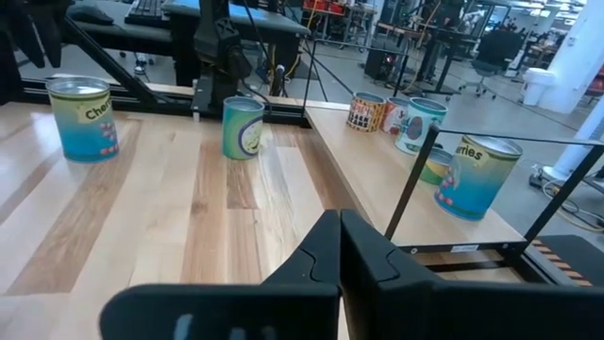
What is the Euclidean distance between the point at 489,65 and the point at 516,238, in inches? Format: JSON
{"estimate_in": 206.4}
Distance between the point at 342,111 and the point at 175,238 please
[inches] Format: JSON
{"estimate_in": 17.8}
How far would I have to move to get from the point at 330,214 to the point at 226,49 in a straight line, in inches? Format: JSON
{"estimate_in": 20.8}
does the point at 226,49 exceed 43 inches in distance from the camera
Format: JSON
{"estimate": false}
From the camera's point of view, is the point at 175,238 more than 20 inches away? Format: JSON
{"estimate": false}
